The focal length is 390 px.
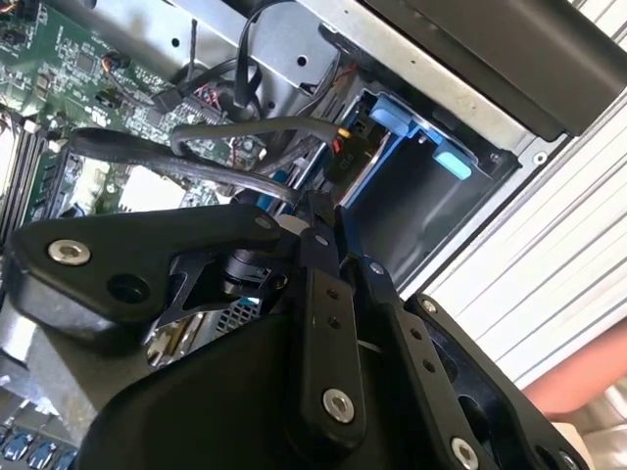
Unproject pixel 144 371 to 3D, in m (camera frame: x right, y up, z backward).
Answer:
(-0.029, -0.024, -0.067)

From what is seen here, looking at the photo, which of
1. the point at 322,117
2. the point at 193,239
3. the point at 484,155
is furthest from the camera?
the point at 322,117

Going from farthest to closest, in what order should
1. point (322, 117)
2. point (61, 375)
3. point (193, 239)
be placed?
1. point (322, 117)
2. point (193, 239)
3. point (61, 375)

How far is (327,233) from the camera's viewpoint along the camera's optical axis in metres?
0.13

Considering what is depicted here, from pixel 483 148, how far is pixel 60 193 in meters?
0.34

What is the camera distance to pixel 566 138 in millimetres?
142

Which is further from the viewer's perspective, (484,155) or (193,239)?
(484,155)

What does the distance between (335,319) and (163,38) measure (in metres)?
0.28

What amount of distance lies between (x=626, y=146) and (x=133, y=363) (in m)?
0.38

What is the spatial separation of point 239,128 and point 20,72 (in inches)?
9.36

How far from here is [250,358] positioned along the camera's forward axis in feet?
0.24

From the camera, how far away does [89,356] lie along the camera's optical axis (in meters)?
0.07

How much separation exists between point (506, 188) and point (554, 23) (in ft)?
0.19

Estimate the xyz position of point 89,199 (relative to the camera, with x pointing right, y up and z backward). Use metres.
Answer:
(-0.194, 0.031, -0.335)

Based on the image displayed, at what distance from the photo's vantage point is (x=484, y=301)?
38.4 cm

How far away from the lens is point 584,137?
303 mm

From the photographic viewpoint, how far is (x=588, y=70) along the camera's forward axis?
5.16 inches

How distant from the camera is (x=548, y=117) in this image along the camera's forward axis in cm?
13.8

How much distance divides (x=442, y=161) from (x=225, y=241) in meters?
0.10

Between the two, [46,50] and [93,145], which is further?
[46,50]

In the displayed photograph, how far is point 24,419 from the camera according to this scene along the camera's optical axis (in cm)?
32.2

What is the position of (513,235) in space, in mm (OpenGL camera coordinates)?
(182, -1, -348)

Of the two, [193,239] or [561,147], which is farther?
[561,147]
